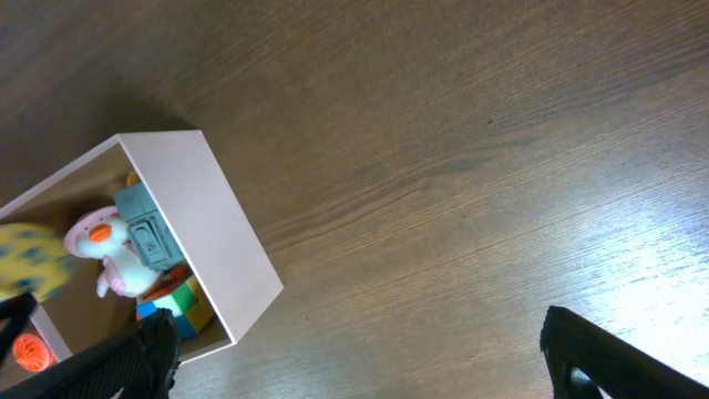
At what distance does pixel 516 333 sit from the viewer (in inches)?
13.52

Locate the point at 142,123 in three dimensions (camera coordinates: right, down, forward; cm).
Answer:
(-22.3, -8.0, 38.0)

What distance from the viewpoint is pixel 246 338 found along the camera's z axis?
0.41 meters

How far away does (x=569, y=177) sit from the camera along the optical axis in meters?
0.31

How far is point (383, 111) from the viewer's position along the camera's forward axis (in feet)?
1.07

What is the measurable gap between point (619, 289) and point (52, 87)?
611 millimetres

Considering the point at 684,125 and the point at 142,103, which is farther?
the point at 142,103

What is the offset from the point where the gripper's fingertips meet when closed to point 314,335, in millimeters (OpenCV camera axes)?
(-40, 114, 295)

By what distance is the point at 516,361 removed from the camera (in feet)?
1.15

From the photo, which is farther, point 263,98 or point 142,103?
point 142,103

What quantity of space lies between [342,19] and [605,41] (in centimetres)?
21.5

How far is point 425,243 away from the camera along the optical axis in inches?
13.54

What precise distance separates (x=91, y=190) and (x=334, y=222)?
0.864 ft

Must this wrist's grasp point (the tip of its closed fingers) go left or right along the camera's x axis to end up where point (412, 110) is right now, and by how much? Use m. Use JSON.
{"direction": "right", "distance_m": 0.055}

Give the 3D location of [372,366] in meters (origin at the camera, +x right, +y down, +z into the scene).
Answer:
(0.023, 0.179, 0.383)

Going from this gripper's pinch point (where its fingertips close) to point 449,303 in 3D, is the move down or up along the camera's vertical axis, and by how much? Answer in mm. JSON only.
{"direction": "down", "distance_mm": 68}

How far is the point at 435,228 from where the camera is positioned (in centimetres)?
33.9

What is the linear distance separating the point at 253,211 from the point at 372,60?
0.625 feet

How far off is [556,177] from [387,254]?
16.6 centimetres

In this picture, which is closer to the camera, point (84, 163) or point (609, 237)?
point (84, 163)

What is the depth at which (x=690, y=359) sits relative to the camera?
12.48 inches

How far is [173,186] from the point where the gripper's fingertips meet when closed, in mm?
254

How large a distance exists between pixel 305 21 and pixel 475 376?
381 millimetres

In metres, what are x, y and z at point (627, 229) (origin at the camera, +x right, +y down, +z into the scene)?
(0.237, 0.027, 0.306)

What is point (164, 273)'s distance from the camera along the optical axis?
380 mm
